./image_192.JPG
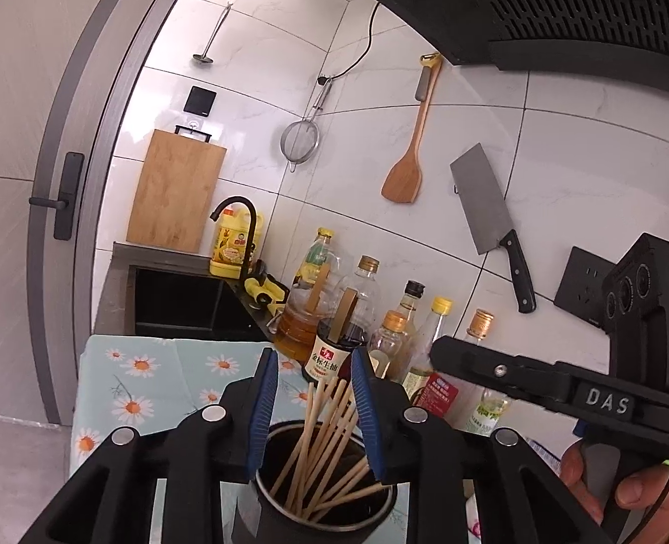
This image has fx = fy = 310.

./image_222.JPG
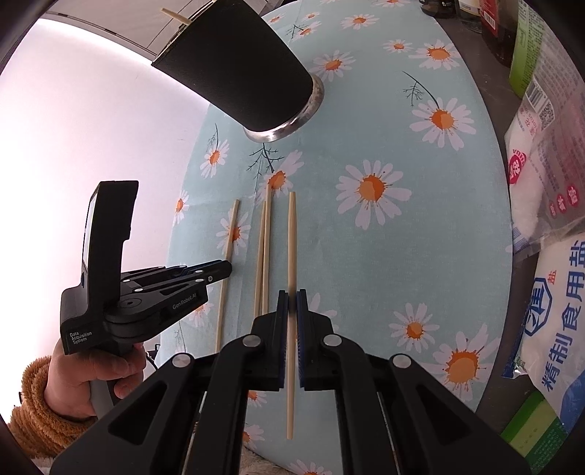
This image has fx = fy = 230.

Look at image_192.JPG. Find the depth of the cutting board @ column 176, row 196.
85.4 cm.
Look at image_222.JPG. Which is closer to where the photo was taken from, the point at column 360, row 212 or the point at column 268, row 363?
The point at column 268, row 363.
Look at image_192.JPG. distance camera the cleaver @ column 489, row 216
44.9 cm.
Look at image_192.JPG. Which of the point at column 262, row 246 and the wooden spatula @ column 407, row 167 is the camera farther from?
The point at column 262, row 246.
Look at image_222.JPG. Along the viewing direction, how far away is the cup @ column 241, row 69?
15.0 cm.
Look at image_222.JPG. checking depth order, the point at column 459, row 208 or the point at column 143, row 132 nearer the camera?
The point at column 459, row 208.
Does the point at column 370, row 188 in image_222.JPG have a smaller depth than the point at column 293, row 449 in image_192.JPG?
Yep.
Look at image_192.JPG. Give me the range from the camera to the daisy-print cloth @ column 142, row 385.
37.3 cm.
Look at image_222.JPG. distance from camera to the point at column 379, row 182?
17.0 cm.
